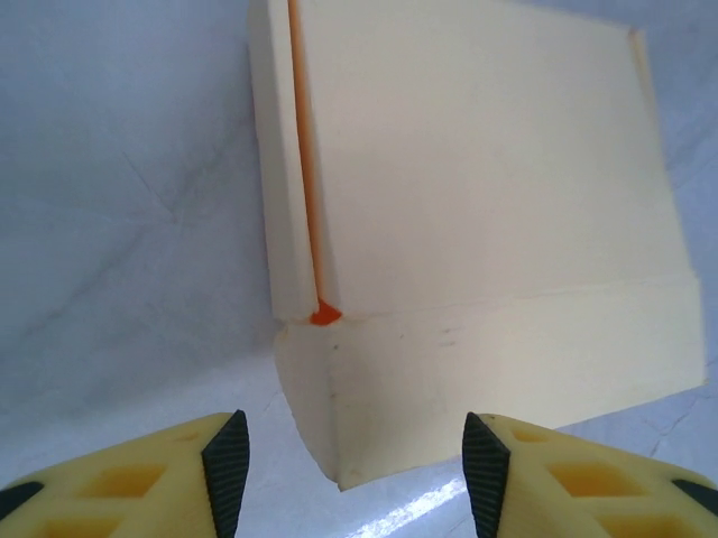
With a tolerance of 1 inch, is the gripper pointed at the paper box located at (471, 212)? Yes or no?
no
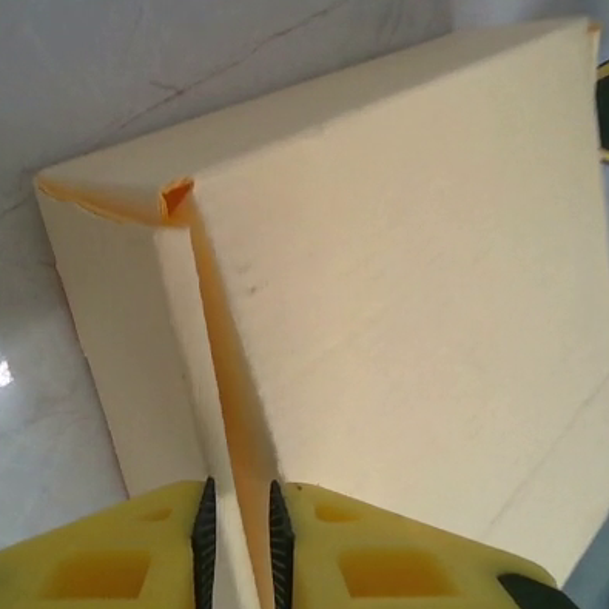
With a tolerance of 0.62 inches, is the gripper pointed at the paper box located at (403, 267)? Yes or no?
no
